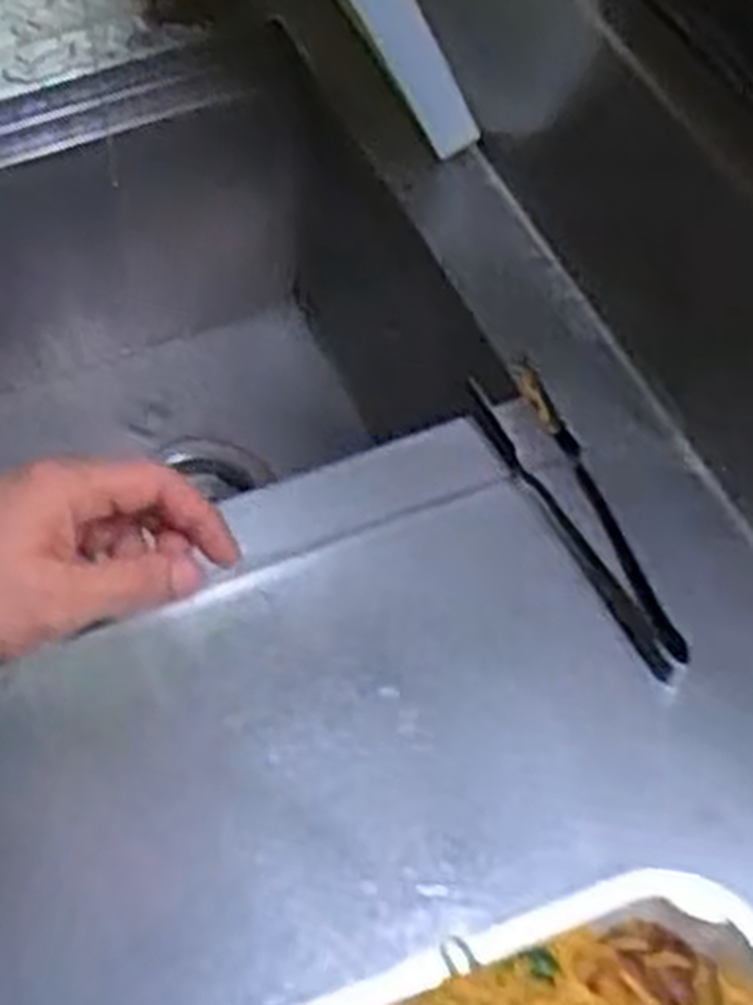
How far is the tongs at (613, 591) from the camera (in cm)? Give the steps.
Edge pixels: (477, 384), (653, 675)
Actual size ≈ 16.8 cm
Size in pixels = sqrt((653 - 477)^2 + (675 - 384)^2) = 340 px
Focal length ≈ 1420 px
Depth = focal length * actual size / size in pixels = 1420 * 16.8 / 340 = 70.2 cm
